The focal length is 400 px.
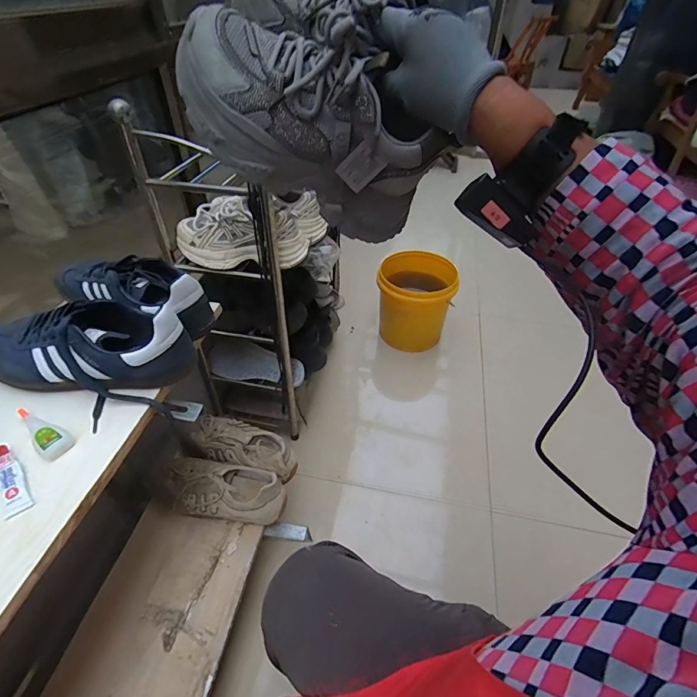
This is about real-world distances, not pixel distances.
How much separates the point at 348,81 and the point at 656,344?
0.304 m

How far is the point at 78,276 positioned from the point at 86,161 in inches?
90.56

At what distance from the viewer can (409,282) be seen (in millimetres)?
1391

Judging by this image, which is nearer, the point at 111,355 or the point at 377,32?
the point at 377,32

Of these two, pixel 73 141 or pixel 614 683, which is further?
pixel 73 141

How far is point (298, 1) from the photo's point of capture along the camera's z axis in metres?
0.376

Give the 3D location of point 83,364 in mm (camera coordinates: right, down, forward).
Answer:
(-317, 19, 474)

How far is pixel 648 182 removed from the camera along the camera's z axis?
293 mm

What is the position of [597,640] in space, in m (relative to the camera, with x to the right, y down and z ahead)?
(0.136, 0.160, 0.218)

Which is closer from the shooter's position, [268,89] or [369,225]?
[268,89]

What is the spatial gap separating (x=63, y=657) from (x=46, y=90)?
227.1cm

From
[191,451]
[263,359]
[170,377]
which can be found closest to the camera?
[170,377]

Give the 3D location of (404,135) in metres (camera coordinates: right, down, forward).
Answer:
(0.054, -0.202, 0.377)

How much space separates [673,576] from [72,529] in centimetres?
48.7

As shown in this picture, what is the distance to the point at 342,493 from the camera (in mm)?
984

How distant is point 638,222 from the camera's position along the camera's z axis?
29.2 centimetres

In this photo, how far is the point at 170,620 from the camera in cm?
65.3

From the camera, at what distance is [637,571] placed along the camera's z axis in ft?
0.759

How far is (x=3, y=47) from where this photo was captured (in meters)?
1.633

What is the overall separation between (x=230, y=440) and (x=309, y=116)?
65.4cm

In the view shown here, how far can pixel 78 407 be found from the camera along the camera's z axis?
1.574ft

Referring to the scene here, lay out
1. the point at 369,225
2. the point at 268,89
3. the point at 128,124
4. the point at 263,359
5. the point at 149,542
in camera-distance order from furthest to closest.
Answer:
the point at 263,359 > the point at 149,542 > the point at 128,124 > the point at 369,225 > the point at 268,89

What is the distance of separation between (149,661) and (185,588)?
10.3cm
